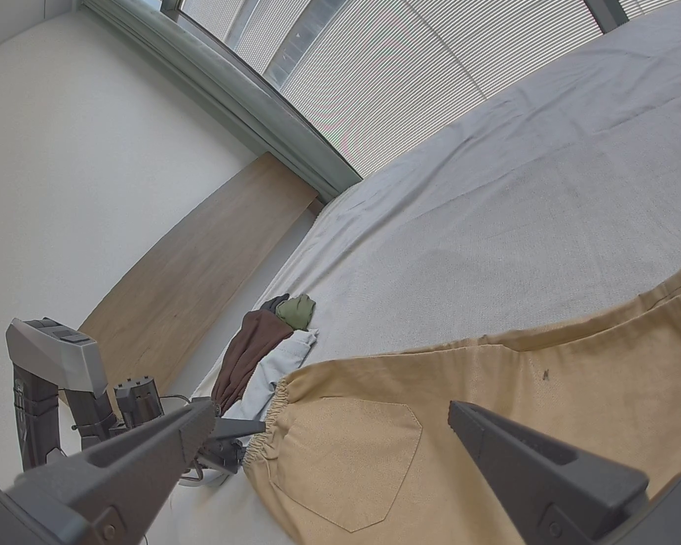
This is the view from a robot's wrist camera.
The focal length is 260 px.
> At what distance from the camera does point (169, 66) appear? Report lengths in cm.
103 centimetres from the camera.
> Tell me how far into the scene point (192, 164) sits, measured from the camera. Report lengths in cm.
Estimated at 111 centimetres.
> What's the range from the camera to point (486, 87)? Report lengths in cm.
It's about 80 centimetres away.
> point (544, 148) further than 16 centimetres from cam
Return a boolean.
True
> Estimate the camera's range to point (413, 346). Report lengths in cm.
Estimated at 29 centimetres.
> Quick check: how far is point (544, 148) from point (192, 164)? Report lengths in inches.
approx 54 inches
